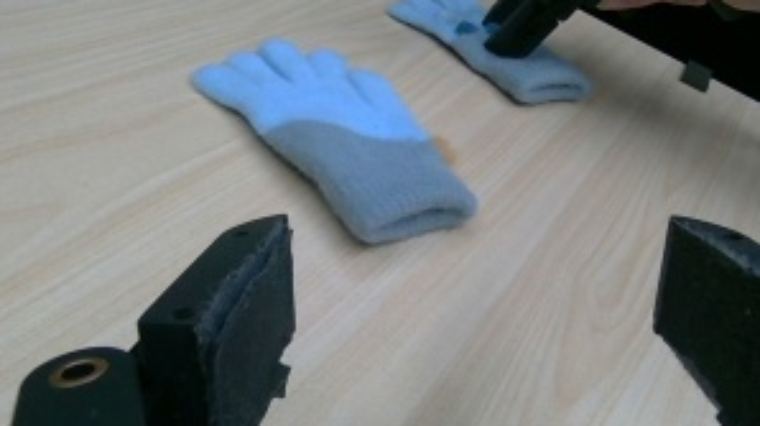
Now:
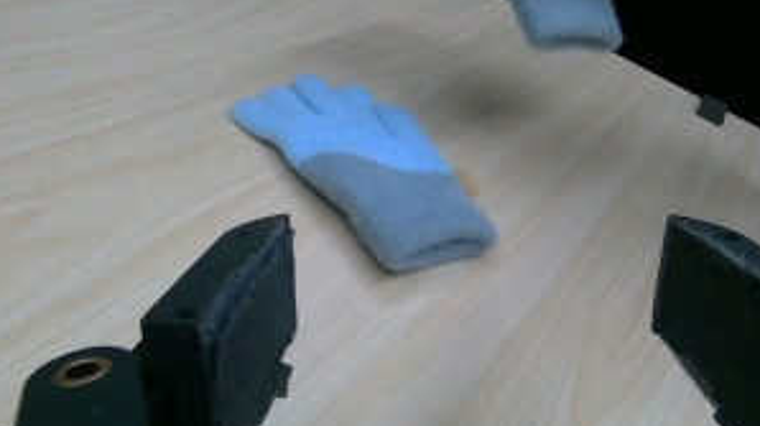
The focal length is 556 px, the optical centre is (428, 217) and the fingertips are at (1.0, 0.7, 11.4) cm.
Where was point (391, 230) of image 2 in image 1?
[365, 201]
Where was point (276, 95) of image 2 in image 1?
[242, 61]
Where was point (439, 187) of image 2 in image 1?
[416, 155]
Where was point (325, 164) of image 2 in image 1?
[294, 132]
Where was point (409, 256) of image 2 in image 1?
[384, 227]
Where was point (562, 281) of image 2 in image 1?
[545, 251]
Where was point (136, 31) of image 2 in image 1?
out of view
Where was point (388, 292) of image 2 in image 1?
[363, 265]
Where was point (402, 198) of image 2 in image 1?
[376, 167]
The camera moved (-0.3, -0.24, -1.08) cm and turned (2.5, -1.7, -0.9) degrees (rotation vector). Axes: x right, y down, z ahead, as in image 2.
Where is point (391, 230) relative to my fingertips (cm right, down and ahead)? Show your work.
Same point in image 1: (365, 201)
Lens distortion: small
With the camera's turn undone = (365, 201) rotated by (-2.5, 1.7, 0.9) degrees = (382, 224)
Disparity in x = 382 - 391 = -9 px, too small to triangulate
Depth ≈ 20.7 cm
Right of the camera = (x - centre x) × depth / focal length = (391 - 428) × 20.7 / 556 = -1.4 cm
Down from the camera = (y - centre y) × depth / focal length = (230 - 217) × 20.7 / 556 = 0.5 cm
Offset = (right, down, depth) - fingertips = (-1.4, 0.5, 20.7) - (1.0, 0.7, 11.4) = (-2.4, -0.2, 9.3) cm
Would the fingertips close on that exact spot? no
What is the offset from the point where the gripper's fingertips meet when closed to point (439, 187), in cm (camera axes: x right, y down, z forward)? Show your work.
Same point in image 1: (416, 155)
Lens distortion: small
With the camera's turn undone = (416, 155) rotated by (-2.5, 1.7, 0.9) degrees = (433, 179)
Disparity in y = 179 - 187 = -8 px, too small to triangulate
Depth ≈ 24.0 cm
Right of the camera = (x - centre x) × depth / focal length = (439 - 428) × 24.0 / 556 = 0.5 cm
Down from the camera = (y - centre y) × depth / focal length = (187 - 217) × 24.0 / 556 = -1.3 cm
Offset = (right, down, depth) - fingertips = (0.5, -1.3, 24.0) - (1.0, 0.7, 11.4) = (-0.5, -2.0, 12.6) cm
Would the fingertips close on that exact spot? no
